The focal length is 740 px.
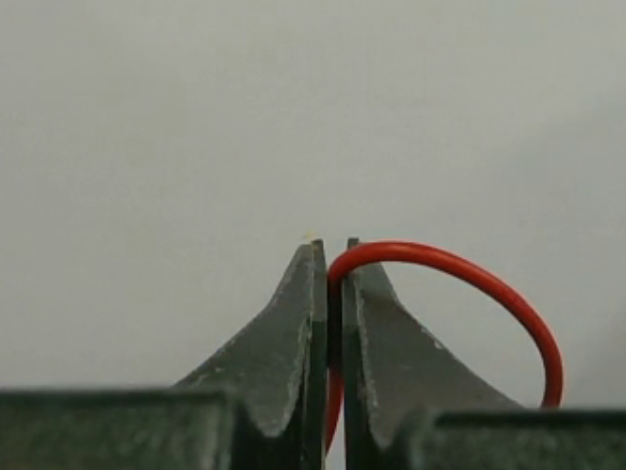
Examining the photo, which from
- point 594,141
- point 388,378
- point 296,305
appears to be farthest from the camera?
point 594,141

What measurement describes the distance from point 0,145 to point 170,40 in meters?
0.117

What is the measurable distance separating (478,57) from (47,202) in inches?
12.10

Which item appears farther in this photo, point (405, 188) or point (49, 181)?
point (405, 188)

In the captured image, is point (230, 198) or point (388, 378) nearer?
point (388, 378)

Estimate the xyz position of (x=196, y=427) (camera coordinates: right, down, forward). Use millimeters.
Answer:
(-5, 9, 36)

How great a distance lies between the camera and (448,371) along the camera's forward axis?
0.086 m

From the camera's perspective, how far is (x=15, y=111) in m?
0.432

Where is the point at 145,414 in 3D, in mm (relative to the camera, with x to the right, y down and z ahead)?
(-8, 8, 35)

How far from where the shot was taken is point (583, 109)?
1.829ft

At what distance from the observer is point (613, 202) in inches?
23.14

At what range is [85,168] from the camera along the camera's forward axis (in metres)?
0.454

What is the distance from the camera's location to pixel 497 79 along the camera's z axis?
0.529 meters

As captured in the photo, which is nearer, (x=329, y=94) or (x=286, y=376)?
(x=286, y=376)

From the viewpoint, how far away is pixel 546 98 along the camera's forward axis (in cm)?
54.5

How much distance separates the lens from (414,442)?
0.036 meters

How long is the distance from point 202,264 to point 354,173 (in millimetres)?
120

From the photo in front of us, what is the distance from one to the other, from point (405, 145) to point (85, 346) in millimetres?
252

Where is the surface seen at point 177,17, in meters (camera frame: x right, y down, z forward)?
(-0.083, -0.134, 0.447)

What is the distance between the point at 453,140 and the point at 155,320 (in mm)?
243

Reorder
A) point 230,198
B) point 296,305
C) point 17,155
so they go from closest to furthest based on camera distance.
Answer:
point 296,305, point 17,155, point 230,198

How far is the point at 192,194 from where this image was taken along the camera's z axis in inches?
18.87

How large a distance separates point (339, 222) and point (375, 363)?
0.429 metres
